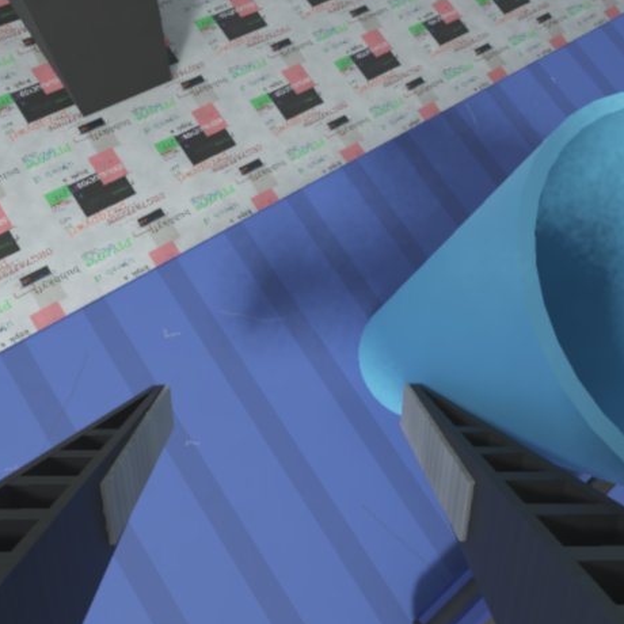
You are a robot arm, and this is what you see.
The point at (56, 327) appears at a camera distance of 14 centimeters.
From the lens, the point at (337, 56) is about 138 centimeters away.
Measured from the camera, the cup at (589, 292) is 12 centimeters away.
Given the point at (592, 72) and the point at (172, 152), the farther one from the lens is the point at (172, 152).
